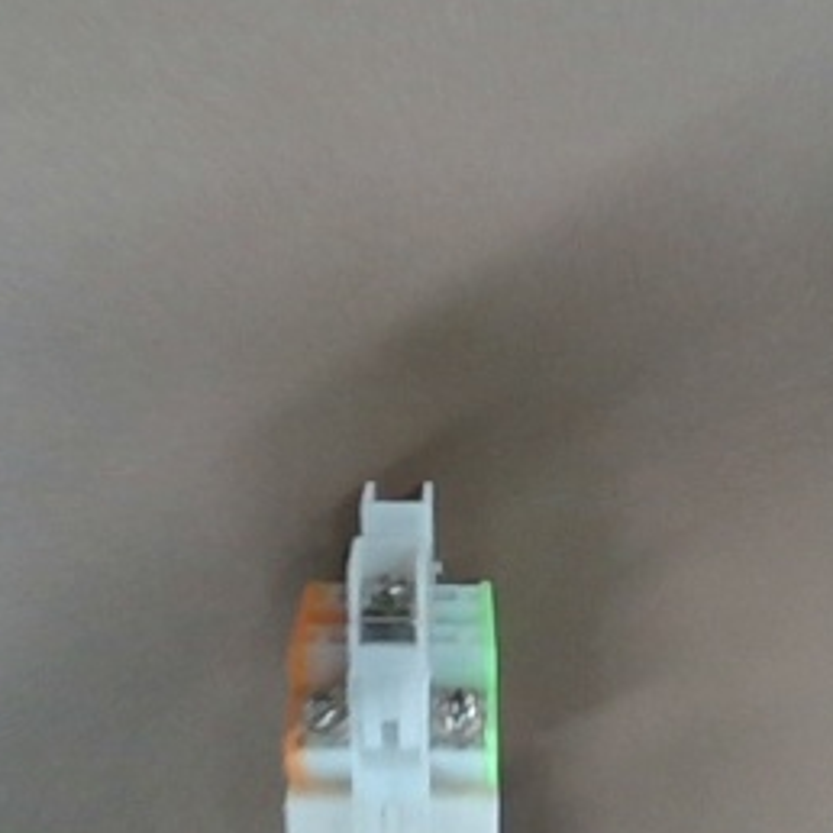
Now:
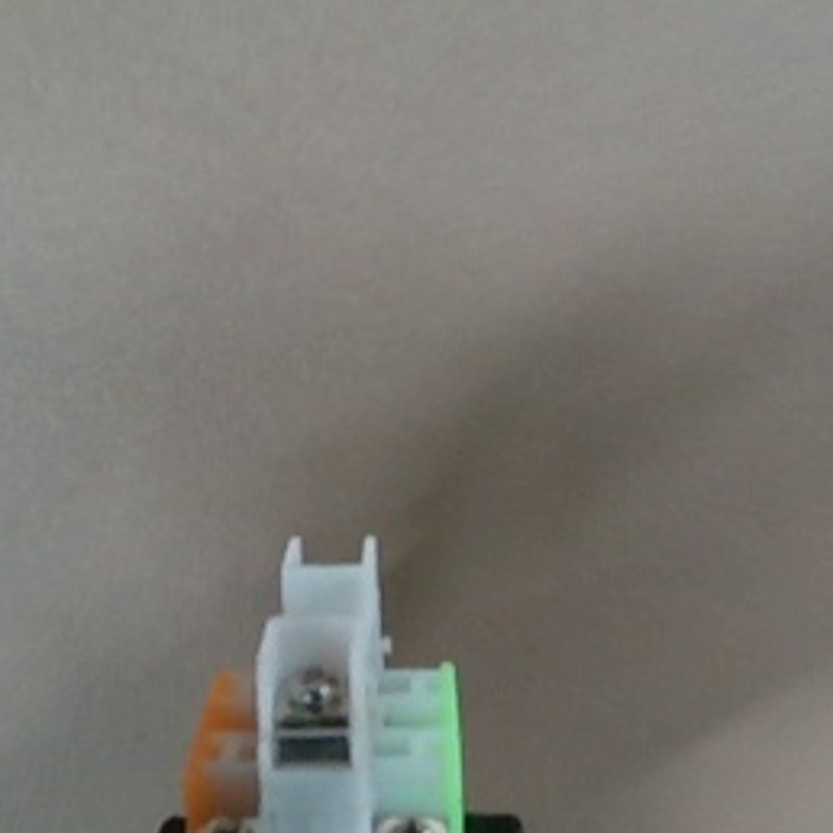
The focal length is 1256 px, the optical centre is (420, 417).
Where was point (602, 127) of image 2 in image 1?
[623, 89]
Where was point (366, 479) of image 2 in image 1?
[402, 404]
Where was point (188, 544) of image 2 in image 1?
[240, 460]
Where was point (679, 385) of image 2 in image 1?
[686, 324]
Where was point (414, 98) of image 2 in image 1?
[455, 59]
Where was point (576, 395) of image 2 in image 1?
[593, 331]
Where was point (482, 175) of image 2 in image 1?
[514, 130]
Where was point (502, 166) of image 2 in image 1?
[532, 122]
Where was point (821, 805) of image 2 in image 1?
[805, 709]
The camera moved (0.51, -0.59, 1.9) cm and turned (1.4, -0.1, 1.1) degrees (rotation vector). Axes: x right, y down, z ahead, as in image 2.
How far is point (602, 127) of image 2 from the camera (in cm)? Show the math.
In image 1: (623, 89)
Lens distortion: small
Corrected for the turn = (623, 89) rotated by (-1.4, 0.1, -1.1) degrees = (618, 118)
Shift in x = 618 - 602 = 16 px
Pixels from centre = 618 - 420 = 198 px
Depth = (focal length · move right - pixels from centre · move ahead) / shift = (1256 · 0.51 - 198 · 1.9) / 16 = (640.56 - 376.2) / 16 = 264.36 / 16 = 16.5 cm
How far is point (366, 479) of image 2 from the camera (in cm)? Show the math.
In image 1: (402, 404)
Lens distortion: small
Corrected for the turn = (402, 404) rotated by (-1.4, 0.1, -1.1) degrees = (404, 435)
Shift in y = 435 - 479 = -44 px
Pixels from centre = 435 - 417 = 18 px
Depth = (focal length · move down - pixels from centre · move ahead) / shift = (1256 · (-0.59) - 18 · 1.9) / (-44) = (-741.04 - 34.2) / (-44) = -775.24 / (-44) = 17.6 cm
